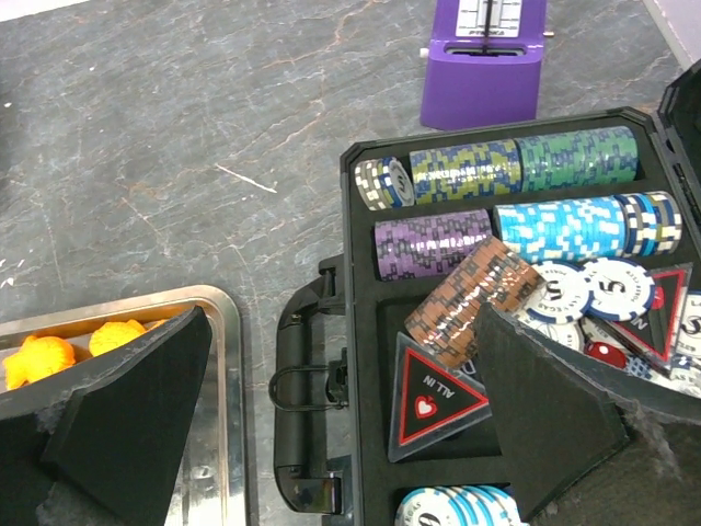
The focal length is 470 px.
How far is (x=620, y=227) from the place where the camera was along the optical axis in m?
0.265

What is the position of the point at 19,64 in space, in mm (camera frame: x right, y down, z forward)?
(-377, -226, 530)

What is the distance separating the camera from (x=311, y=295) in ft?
1.022

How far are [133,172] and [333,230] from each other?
0.204 metres

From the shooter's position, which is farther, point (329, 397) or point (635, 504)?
point (329, 397)

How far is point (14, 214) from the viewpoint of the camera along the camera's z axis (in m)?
0.433

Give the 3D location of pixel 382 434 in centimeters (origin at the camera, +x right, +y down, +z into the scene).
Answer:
(1.7, 9.2, 25.4)

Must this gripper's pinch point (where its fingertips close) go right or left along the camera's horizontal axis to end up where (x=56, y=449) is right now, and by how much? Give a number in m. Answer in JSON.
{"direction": "left", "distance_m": 0.040}

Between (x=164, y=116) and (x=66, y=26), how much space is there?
22.3cm

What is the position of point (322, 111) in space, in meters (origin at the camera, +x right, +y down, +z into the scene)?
(-0.025, -0.137, 0.426)

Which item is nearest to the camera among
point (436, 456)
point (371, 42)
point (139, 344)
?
point (139, 344)

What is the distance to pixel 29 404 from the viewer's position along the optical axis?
0.073 meters

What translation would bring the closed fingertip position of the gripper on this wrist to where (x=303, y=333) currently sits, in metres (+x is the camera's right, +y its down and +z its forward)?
(-0.028, 0.030, 0.166)

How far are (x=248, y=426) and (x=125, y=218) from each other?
8.56 inches

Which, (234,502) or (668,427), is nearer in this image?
(668,427)

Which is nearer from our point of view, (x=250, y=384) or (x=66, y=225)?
(x=250, y=384)

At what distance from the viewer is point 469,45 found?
340 mm

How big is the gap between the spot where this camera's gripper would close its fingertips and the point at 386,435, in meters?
0.134

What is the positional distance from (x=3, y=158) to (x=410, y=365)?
0.460m

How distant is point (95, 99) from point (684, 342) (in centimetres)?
54.1

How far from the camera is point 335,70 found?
1.462ft

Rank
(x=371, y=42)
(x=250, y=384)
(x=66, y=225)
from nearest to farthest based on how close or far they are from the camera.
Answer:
1. (x=250, y=384)
2. (x=66, y=225)
3. (x=371, y=42)

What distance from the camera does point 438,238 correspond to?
27.8cm

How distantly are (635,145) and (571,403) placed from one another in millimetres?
259

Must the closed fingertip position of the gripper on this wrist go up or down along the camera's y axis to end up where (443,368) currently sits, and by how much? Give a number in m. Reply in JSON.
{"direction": "down", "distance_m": 0.041}

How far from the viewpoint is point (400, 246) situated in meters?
0.281

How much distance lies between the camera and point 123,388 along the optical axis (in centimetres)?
9.0
